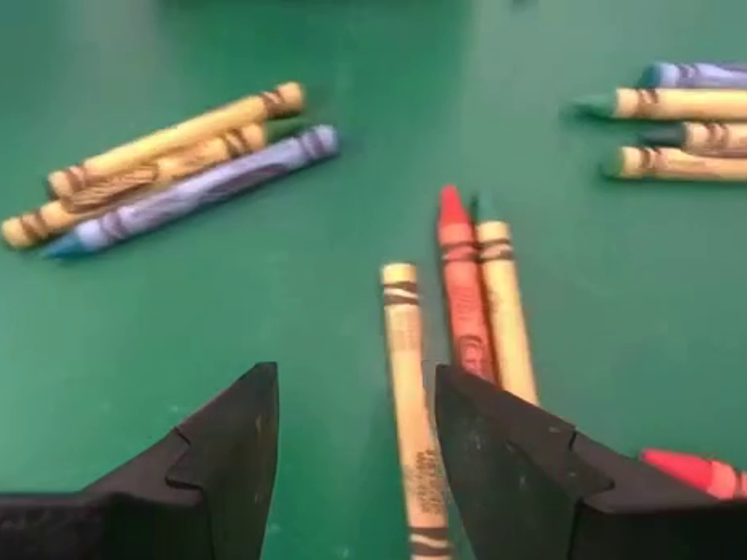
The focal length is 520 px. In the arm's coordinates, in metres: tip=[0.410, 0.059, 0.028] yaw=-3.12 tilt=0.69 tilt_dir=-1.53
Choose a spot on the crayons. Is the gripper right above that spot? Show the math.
Crayons: pixel (467, 313)
Spot straight below the gripper: (352, 405)
Offset right in the image: about 0.030 m
Offset up in the image: about 0.022 m
Image right, in the arm's axes = (cos(yaw), sin(yaw)) = (cos(-3.12), sin(-3.12)) = (-1.000, -0.022)
Image up, in the arm's axes = (-sin(yaw), cos(yaw)) = (0.022, -1.000)
Move = offset right * image right + offset up * image up = 0.030 * (-1.000, -0.022) + 0.022 * (0.022, -1.000) = (-0.030, -0.023) m
New position = tip + move = (0.410, 0.059) + (-0.030, -0.023) = (0.380, 0.036) m
Length of the move = sqrt((-0.030)^2 + (-0.023)^2) = 0.038 m
Lined up (within 0.02 m)? 0.038 >= 0.02, so no
